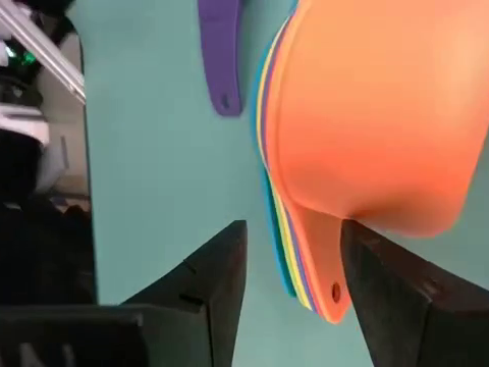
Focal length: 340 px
Test item: indicate whether the orange cup at (385, 112) is located left or right of the gripper. -> right
Please report the up or down distance, in the wrist camera image, between the gripper's pointing line and the orange cup at (385, 112). Measure in mm. Just the number. Use signs: + is up. -> +42
How much distance separates the camera from the orange cup at (385, 112), in mm? Just the number. -> 90
